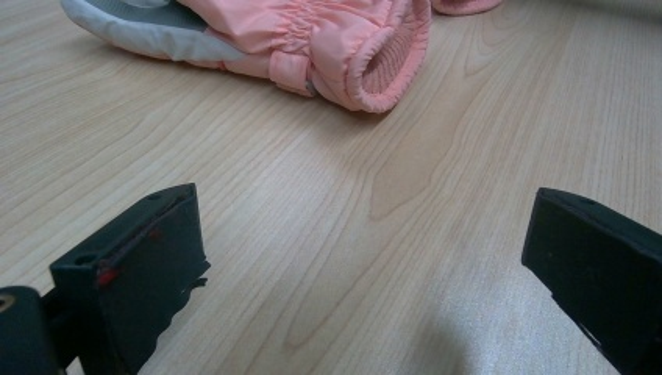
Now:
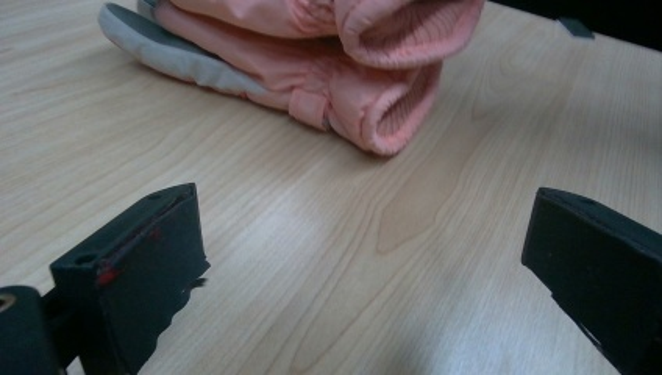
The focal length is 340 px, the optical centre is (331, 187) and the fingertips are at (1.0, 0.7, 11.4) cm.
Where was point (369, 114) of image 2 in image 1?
[352, 66]
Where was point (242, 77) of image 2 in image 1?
[218, 43]
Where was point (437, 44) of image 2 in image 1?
out of view
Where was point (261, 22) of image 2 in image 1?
out of view
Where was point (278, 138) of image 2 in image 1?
[262, 110]
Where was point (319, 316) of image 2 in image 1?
[312, 288]
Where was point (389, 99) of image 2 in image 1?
[373, 47]
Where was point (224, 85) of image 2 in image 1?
[199, 56]
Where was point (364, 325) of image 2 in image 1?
[361, 294]
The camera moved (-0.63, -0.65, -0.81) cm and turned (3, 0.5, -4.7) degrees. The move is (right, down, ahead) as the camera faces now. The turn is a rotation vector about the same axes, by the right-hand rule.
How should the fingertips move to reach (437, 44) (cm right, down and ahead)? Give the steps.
Match in image 1: out of view, so can't triangulate
Estimated depth: about 16.4 cm
Right of the camera = (x - centre x) * depth / focal length = (437 - 331) * 16.4 / 340 = 5.1 cm
Down from the camera = (y - centre y) * depth / focal length = (44 - 187) * 16.4 / 340 = -6.9 cm
Offset = (right, down, depth) - fingertips = (5.1, -6.9, 16.4) - (1.0, 0.7, 11.4) = (4.1, -7.6, 5.0) cm
Between the fingers? no
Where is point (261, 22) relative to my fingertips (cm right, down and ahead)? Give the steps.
Match in image 1: out of view, so can't triangulate
Estimated depth: about 17.2 cm
Right of the camera = (x - centre x) * depth / focal length = (261 - 331) * 17.2 / 340 = -3.5 cm
Down from the camera = (y - centre y) * depth / focal length = (22 - 187) * 17.2 / 340 = -8.3 cm
Offset = (right, down, depth) - fingertips = (-3.5, -8.3, 17.2) - (1.0, 0.7, 11.4) = (-4.5, -9.0, 5.8) cm
Between the fingers? no
